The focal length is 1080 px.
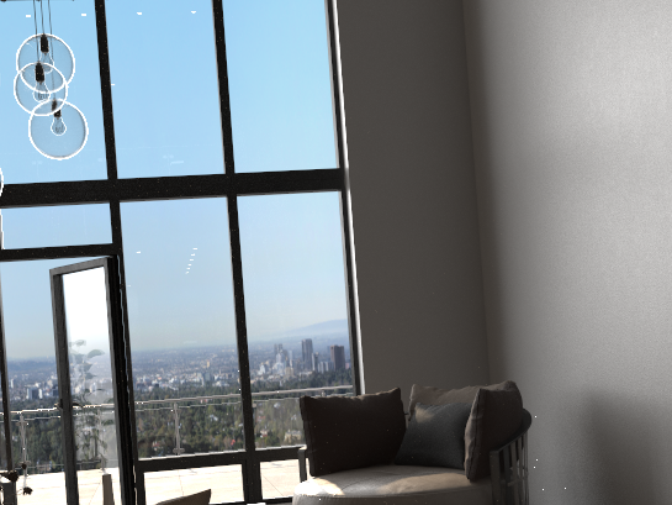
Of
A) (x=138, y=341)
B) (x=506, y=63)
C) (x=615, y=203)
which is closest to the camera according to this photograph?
(x=615, y=203)

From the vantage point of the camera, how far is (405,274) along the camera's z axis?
8.02 m

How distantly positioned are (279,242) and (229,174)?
24.5 inches

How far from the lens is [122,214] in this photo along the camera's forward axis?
7.99 meters

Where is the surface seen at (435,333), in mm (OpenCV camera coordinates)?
(741, 609, 8013)

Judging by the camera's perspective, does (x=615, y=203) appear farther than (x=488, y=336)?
No

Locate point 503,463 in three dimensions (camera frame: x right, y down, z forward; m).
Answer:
(0.94, 1.18, 5.96)

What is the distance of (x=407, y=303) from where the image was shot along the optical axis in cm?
800

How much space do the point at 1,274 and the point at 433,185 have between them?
18735 millimetres

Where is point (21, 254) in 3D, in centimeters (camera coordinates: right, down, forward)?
(-226, 2, 774)

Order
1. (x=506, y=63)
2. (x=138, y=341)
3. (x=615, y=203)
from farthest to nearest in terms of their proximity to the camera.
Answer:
1. (x=138, y=341)
2. (x=506, y=63)
3. (x=615, y=203)

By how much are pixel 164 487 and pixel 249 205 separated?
7.17ft

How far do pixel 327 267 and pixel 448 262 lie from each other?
909 millimetres

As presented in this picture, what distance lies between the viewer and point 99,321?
8.06m

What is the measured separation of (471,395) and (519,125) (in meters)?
1.82

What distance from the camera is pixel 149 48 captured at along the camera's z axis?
8156mm

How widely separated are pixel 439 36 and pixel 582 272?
2.71 meters

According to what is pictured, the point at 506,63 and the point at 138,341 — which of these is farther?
the point at 138,341

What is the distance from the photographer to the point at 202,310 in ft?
26.3

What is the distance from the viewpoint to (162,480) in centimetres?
781

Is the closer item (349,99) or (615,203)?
(615,203)

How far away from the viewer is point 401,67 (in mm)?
8180

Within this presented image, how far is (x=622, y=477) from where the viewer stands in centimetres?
581
